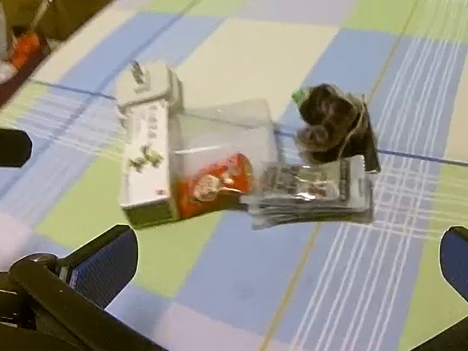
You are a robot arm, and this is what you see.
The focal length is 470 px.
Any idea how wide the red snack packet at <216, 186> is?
About 3.4 cm
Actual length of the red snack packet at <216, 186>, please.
About 6.3 cm
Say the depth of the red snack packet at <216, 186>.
About 34.1 cm
